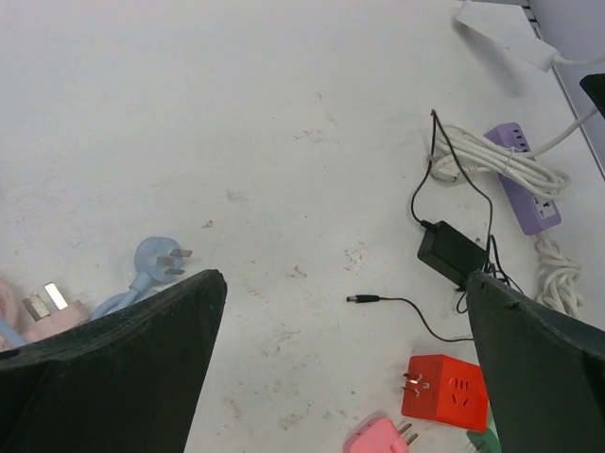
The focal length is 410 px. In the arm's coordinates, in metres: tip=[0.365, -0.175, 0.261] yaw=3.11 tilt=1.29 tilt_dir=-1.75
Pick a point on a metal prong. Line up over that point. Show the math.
Metal prong: at (164, 260)
Going straight down, the gripper lands at: (223, 341)
Gap right in the image: about -0.059 m
Gap up in the image: about 0.058 m
Image right, in the arm's axes = (cos(yaw), sin(yaw)) = (cos(3.11), sin(3.11)) = (-1.000, 0.032)
Image up, in the arm's axes = (-sin(yaw), cos(yaw)) = (-0.032, -1.000)
Move = gap right * image right + gap up * image up = -0.059 * (-1.000, 0.032) + 0.058 * (-0.032, -1.000) = (0.057, -0.060) m
New position = tip + move = (0.365, -0.175) + (0.057, -0.060) = (0.422, -0.235) m
Length of the move = sqrt(0.057^2 + (-0.060)^2) = 0.083 m
Lined up before moving (within 0.02 m)? 0.083 >= 0.02, so no
